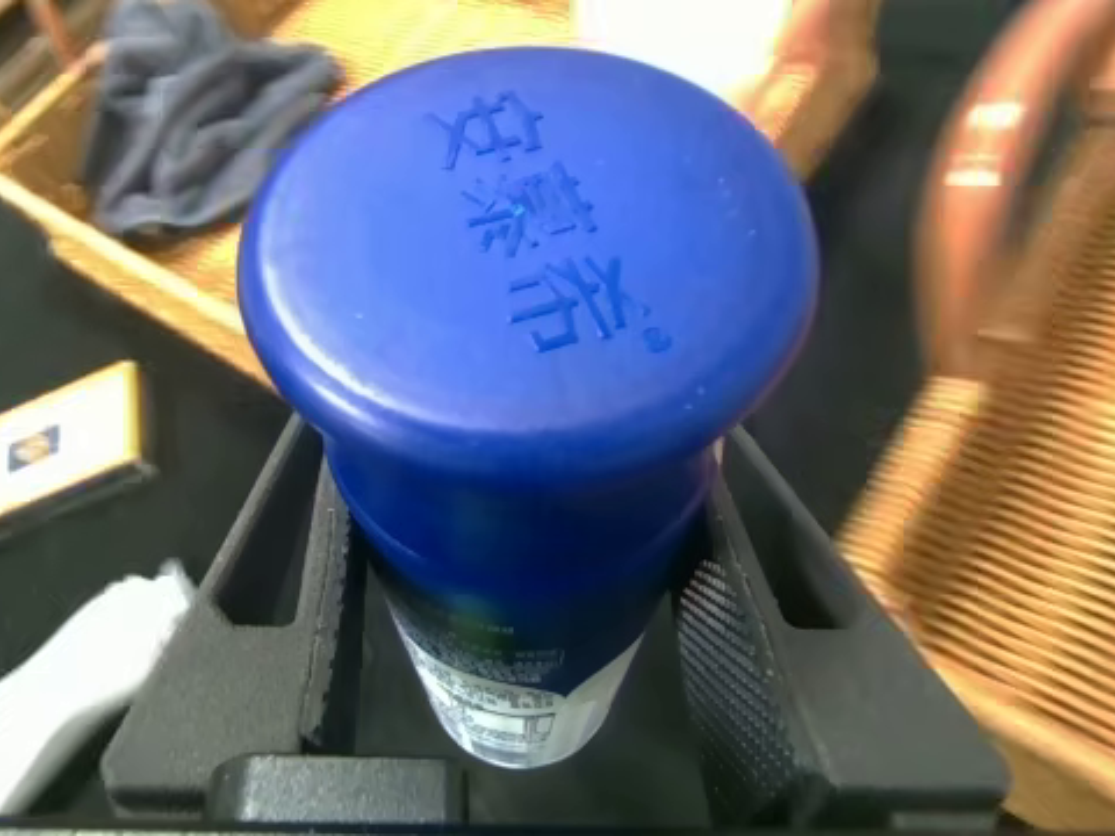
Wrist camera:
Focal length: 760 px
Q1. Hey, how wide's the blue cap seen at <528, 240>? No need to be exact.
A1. 5 cm.

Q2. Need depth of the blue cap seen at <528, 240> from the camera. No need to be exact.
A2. 7 cm.

